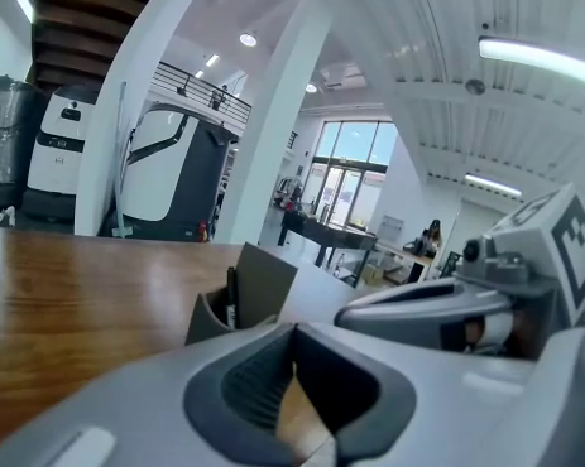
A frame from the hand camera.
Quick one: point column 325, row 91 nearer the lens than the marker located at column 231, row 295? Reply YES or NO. NO
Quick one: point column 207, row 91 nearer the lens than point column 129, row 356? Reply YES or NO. NO
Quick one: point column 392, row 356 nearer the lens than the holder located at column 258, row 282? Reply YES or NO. YES
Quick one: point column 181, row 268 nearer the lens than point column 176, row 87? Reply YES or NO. YES
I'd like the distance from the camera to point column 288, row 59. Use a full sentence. Measured from the camera, point column 288, row 59 is 89.4 centimetres away.
